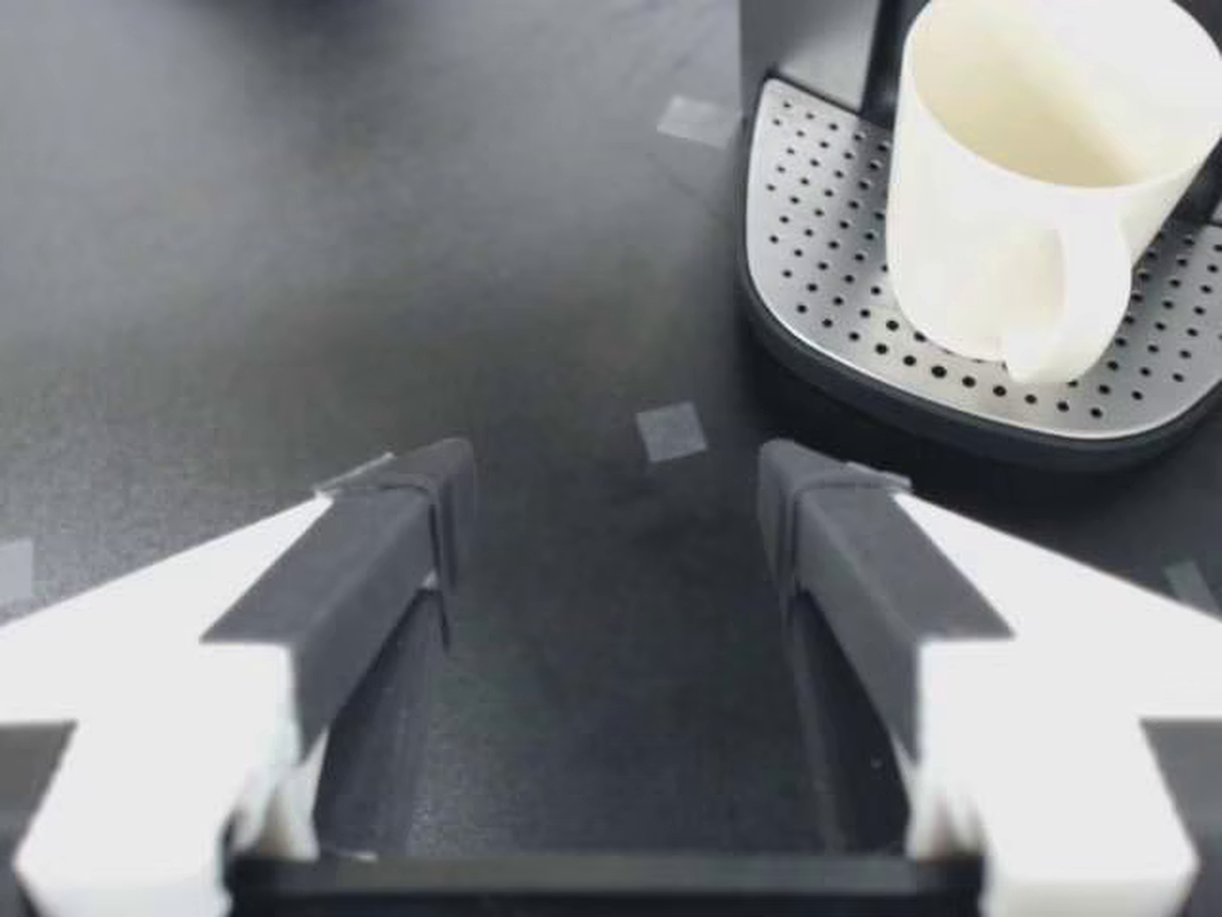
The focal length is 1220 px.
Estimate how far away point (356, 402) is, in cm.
40.7
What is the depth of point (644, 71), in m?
0.473
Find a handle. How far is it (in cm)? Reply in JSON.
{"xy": [1054, 352], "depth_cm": 31.3}
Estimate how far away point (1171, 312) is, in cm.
36.8
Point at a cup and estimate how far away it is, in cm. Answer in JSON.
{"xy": [1058, 123], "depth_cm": 35.2}
